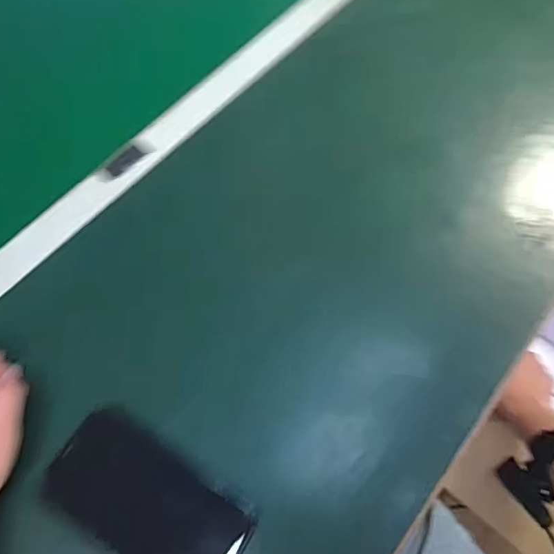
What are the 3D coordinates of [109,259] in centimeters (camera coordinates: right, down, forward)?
(-16.3, -1.9, 52.3)

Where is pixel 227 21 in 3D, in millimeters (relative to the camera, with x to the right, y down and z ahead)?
(-116, -590, 1164)

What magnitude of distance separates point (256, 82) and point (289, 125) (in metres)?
0.060

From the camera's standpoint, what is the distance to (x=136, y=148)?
21.75 inches

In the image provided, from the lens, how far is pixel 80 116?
3.392 feet

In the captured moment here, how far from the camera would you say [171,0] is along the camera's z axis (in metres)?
1.064

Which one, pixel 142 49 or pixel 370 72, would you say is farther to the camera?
pixel 142 49

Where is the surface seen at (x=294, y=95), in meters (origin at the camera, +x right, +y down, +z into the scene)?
(0.020, -0.205, 0.574)

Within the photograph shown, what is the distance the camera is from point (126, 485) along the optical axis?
1.515 ft

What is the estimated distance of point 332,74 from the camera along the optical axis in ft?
1.881

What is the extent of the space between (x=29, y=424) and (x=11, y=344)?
7.0 centimetres

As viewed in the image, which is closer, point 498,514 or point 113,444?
point 113,444

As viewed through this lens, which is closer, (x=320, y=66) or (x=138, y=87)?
(x=320, y=66)

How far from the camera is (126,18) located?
100.9cm

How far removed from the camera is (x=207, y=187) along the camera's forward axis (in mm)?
561

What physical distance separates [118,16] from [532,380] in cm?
95.3

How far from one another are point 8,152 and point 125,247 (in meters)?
0.583

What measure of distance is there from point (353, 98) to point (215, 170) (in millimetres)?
175

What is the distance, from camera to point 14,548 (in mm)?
415

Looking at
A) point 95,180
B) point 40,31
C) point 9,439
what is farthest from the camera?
point 40,31

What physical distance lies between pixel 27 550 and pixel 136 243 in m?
0.264

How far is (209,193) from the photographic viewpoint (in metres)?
0.562

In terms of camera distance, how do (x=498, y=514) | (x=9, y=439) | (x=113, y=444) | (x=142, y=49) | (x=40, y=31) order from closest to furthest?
(x=9, y=439) → (x=113, y=444) → (x=498, y=514) → (x=40, y=31) → (x=142, y=49)
